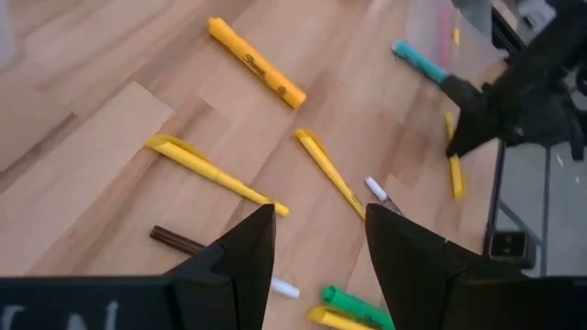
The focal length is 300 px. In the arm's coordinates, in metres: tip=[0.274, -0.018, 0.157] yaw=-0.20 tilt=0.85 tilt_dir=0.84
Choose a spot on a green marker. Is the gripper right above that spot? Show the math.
Green marker: at (339, 301)
Spot straight below the gripper: (210, 252)
Offset right in the image: about 0.121 m
Offset up in the image: about -0.041 m
Image right, in the arm's axes = (cos(yaw), sin(yaw)) = (cos(-0.20), sin(-0.20)) = (0.980, -0.199)
Image up, in the arm's axes = (-sin(yaw), cos(yaw)) = (0.199, 0.980)
Move = offset right * image right + offset up * image up = 0.121 * (0.980, -0.199) + (-0.041) * (0.199, 0.980) = (0.110, -0.064) m
Target = tip + move = (0.274, -0.018) + (0.110, -0.064) = (0.384, -0.082) m
Length of the move = sqrt(0.110^2 + (-0.064)^2) = 0.127 m
Lined up (within 0.02 m)? 0.127 >= 0.02, so no
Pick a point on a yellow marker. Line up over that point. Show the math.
Yellow marker: at (166, 145)
Spot straight below the gripper: (210, 252)
Offset right in the image: about -0.047 m
Offset up in the image: about 0.082 m
Image right, in the arm's axes = (cos(yaw), sin(yaw)) = (cos(-0.20), sin(-0.20)) = (0.980, -0.199)
Image up, in the arm's axes = (-sin(yaw), cos(yaw)) = (0.199, 0.980)
Move = offset right * image right + offset up * image up = -0.047 * (0.980, -0.199) + 0.082 * (0.199, 0.980) = (-0.030, 0.090) m
Target = tip + move = (0.274, -0.018) + (-0.030, 0.090) = (0.244, 0.072) m
Length of the move = sqrt((-0.030)^2 + 0.090^2) = 0.095 m
Lined up to begin with (within 0.02 m)? 0.095 >= 0.02, so no
